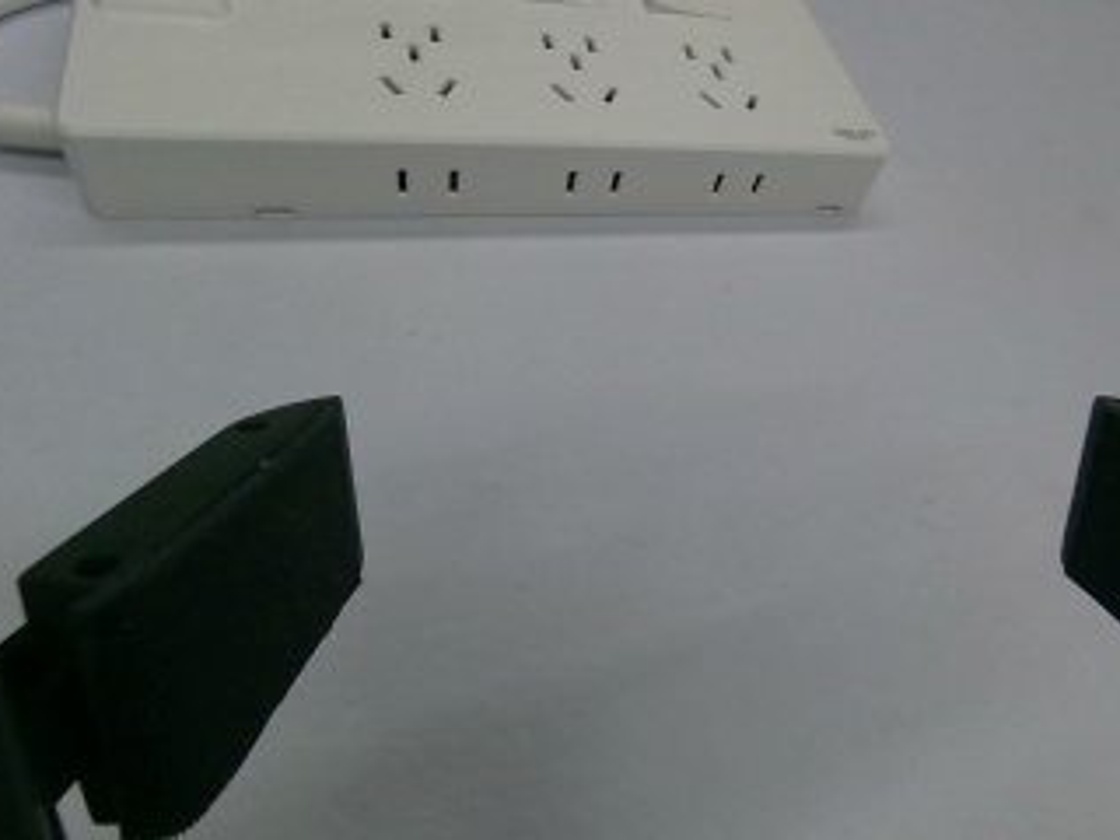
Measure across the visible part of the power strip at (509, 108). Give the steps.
Physical span ≈ 20.8 cm
Endpoints: (61, 108), (866, 108)
Span in pixels = 866 - 61 = 805 px
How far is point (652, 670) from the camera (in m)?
0.152
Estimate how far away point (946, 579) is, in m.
0.181
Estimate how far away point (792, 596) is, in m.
0.168
